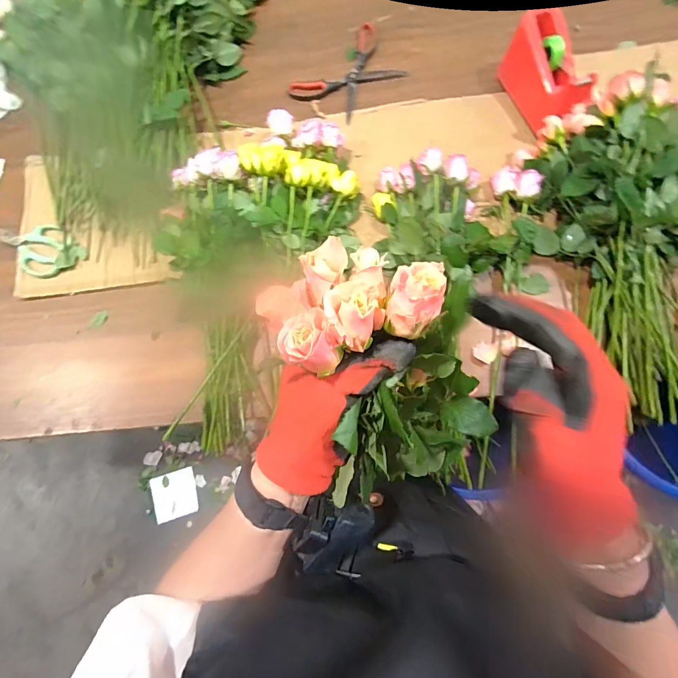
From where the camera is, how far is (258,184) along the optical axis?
62.9cm

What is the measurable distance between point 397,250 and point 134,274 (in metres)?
0.502

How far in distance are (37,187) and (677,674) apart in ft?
3.824

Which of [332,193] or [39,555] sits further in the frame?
[39,555]

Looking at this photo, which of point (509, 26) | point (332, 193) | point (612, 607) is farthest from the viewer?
point (509, 26)

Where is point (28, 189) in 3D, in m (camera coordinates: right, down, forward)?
(-0.659, -0.317, 0.785)

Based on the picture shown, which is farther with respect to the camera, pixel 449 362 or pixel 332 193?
pixel 332 193

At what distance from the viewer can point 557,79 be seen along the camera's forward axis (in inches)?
26.43

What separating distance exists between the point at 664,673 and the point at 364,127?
85.5cm

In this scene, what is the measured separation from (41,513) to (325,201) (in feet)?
5.154

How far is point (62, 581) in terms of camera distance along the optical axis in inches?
53.79

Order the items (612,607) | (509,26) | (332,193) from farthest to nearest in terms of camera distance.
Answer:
(509,26)
(332,193)
(612,607)

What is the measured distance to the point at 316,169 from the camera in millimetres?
638

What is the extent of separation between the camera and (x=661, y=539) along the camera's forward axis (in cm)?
123.7

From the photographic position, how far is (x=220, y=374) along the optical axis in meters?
0.613

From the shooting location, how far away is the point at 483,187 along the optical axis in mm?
700

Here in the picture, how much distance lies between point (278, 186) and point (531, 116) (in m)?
0.497

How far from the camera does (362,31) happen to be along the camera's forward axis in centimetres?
81.8

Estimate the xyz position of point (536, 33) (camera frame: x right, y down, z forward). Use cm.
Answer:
(35.9, -55.7, 67.4)

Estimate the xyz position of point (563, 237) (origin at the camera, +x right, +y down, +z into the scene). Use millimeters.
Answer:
(389, -176, 640)

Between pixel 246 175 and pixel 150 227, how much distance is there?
0.241 metres

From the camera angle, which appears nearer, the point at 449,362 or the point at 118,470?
the point at 449,362

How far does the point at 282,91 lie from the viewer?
2.656 ft
